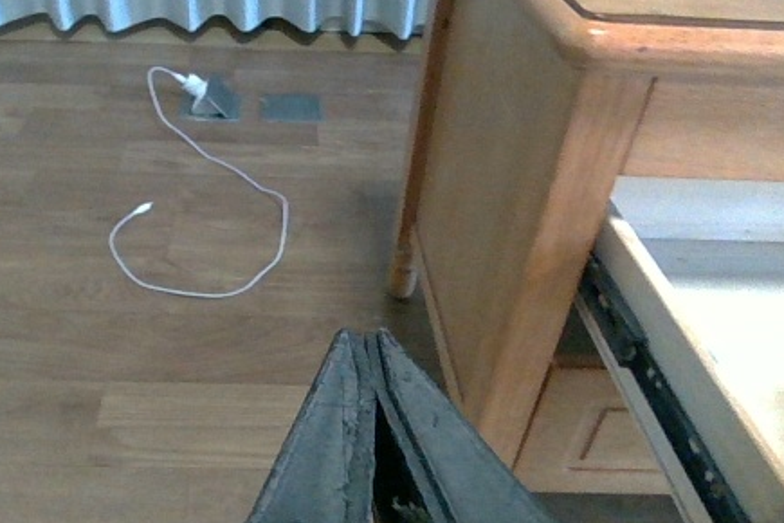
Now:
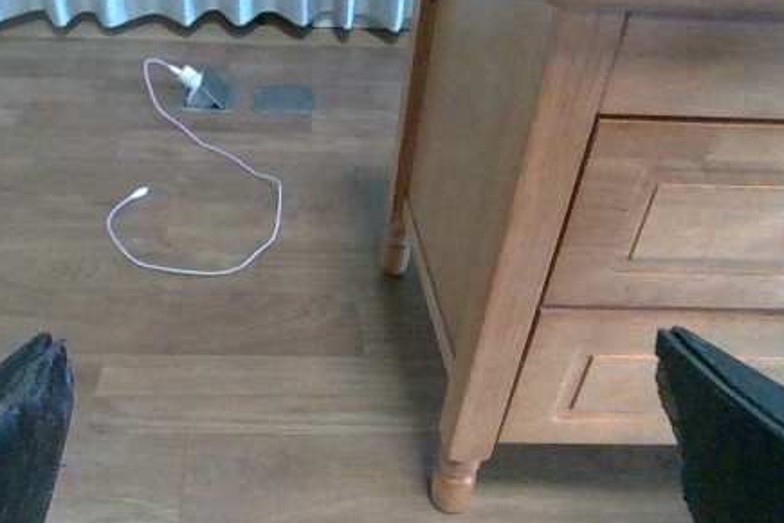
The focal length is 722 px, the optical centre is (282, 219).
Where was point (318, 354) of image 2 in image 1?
hidden
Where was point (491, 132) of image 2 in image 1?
[505, 181]
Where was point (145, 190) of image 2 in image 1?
[148, 205]
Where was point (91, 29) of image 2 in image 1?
[94, 33]
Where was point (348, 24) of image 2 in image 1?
[356, 31]
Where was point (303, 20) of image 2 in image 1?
[310, 26]
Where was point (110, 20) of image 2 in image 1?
[114, 24]
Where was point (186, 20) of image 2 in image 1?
[191, 25]
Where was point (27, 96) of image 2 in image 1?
[30, 104]
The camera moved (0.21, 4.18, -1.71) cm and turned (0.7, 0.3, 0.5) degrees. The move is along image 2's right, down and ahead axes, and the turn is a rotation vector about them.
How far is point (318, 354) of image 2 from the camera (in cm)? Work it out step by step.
Match in image 1: hidden, so can't triangulate
Depth ≈ 86.6 cm
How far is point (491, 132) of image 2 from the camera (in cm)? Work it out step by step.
Match in image 1: (505, 181)
Lens distortion: small
With the camera's turn undone = (505, 181) rotated by (-0.7, -0.3, -0.5) degrees = (500, 188)
Parallax in y = 188 − 132 = 56 px
Pixels from centre = 188 − 219 = -31 px
Depth = (focal length × move down − pixels from centre × move ahead) ÷ parallax = (722 × 4.18 − (-31) × (-1.71)) ÷ 56 = (3017.96 − 53.01) ÷ 56 = 2964.95 ÷ 56 = 52.9 cm
